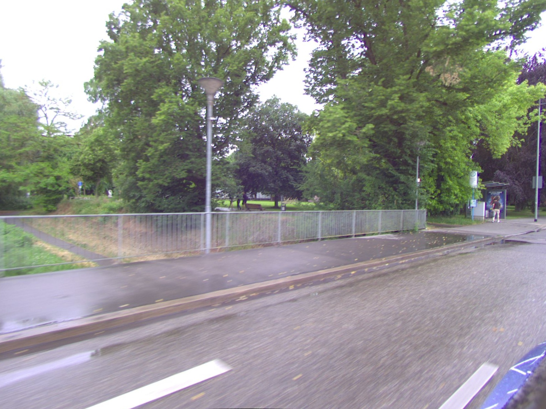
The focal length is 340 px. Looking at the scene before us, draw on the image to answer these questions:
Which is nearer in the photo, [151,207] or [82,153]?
[151,207]

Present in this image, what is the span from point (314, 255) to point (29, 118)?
4355 centimetres

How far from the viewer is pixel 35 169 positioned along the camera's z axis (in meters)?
36.7

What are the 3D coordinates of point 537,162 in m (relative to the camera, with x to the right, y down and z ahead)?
(24.16, -3.76, 32.80)

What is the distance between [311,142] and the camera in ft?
50.7

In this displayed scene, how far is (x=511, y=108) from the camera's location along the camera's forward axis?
2167cm

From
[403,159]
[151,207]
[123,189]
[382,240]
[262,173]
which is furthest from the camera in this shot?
[262,173]

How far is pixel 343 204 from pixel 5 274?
15785mm

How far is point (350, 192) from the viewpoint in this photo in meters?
18.6

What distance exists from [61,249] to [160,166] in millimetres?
10770

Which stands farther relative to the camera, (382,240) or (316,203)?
(316,203)

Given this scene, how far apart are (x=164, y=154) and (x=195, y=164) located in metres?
2.33

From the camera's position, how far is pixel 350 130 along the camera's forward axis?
1466 centimetres

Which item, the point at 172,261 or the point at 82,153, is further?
the point at 82,153

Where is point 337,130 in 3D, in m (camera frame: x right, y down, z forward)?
(2.43, -2.73, 13.03)

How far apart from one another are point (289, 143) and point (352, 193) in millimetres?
20768

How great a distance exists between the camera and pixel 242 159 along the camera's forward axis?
35.9 metres

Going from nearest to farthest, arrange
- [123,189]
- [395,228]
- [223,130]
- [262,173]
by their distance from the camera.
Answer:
[395,228], [223,130], [123,189], [262,173]

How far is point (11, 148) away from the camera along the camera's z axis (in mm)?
36955

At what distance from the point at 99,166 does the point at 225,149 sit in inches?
795

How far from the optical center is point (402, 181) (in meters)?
18.5

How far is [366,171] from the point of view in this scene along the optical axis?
18337 millimetres

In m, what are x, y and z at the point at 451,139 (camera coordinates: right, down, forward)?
(11.07, -3.91, 21.85)
